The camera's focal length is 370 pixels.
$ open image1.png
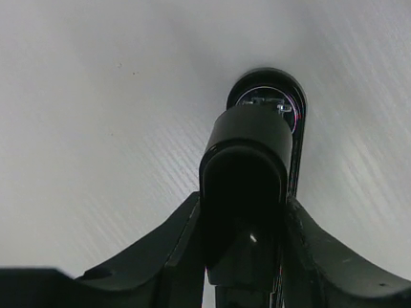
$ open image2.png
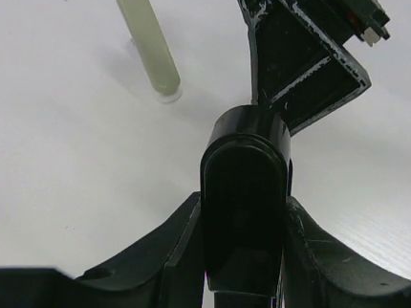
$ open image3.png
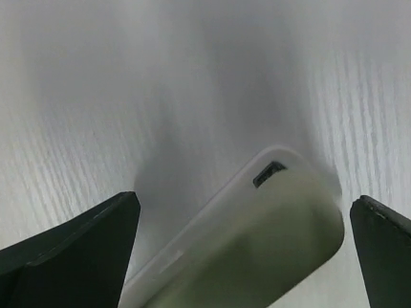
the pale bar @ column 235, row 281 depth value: 11.5 cm.
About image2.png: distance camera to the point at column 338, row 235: 32.7 cm.
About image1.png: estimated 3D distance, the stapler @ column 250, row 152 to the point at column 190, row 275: 3.9 cm.
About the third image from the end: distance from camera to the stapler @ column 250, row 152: 11.1 cm.
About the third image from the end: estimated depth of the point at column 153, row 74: 18.5 cm.
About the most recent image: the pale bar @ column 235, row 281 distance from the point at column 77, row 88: 9.3 cm.
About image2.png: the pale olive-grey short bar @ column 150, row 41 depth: 36.4 cm.
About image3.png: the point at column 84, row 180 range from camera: 15.7 cm.
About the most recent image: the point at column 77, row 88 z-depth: 14.8 cm.
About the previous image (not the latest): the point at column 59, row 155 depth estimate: 38.8 cm.
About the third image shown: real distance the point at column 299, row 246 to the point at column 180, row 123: 6.8 cm.
